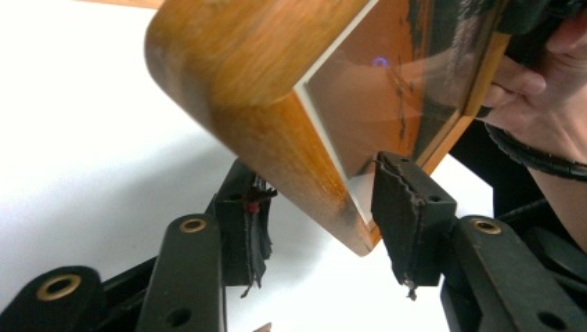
### how far away is pixel (546,97) from the camera in this shot
A) 12.3 centimeters
B) 20.5 centimeters
C) 34.2 centimeters
B

### What is the depth value of pixel (36,288)?
A) 2.6 centimeters
B) 3.7 centimeters
C) 5.4 centimeters
C

### Which is the closer of the two, pixel (134,129) or pixel (97,183)?
A) pixel (97,183)
B) pixel (134,129)
A

### How far is pixel (195,201) from me, looking through this camera?
A) 61.6 centimeters
B) 42.1 centimeters
C) 28.8 centimeters
D) 19.7 centimeters
D

### Give an estimate of the distance between pixel (582,163) and pixel (36,288).
A) 58.0 centimeters
B) 32.2 centimeters
B

### For this image, determine the depth of pixel (582,163).
A) 23.0 centimeters
B) 5.2 centimeters
C) 10.9 centimeters
A

### Between pixel (97,183) and pixel (134,129), how far is it?
A) 5.8 centimeters
B) 2.7 centimeters
C) 12.5 centimeters
A

